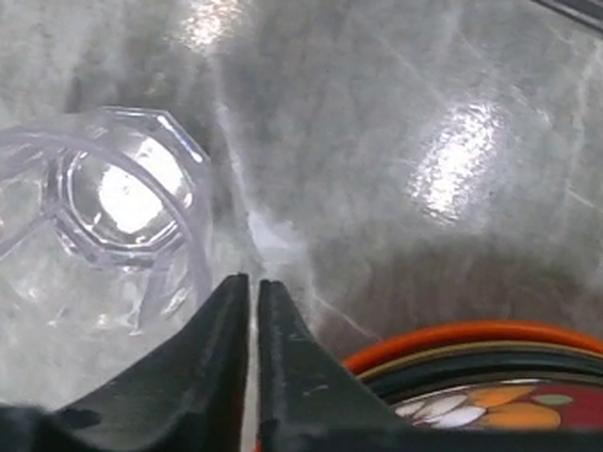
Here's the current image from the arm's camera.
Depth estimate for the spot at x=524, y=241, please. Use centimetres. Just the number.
20.9
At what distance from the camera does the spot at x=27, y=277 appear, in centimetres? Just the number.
21.3
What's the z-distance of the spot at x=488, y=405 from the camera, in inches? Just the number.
7.0
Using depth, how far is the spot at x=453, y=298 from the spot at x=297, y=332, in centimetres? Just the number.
11.6
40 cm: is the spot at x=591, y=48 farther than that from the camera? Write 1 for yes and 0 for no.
0
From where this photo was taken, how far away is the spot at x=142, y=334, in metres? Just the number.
0.220
